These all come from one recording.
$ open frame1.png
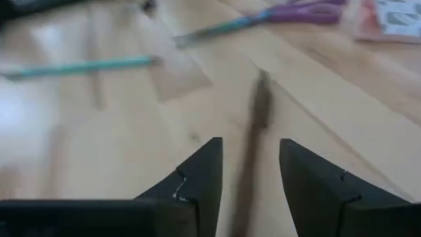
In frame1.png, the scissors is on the right.
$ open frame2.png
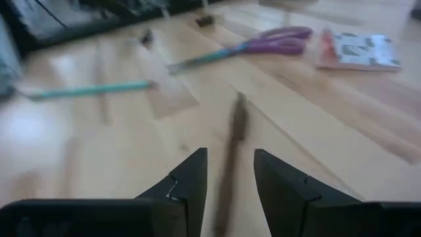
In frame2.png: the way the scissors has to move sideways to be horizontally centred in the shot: left.
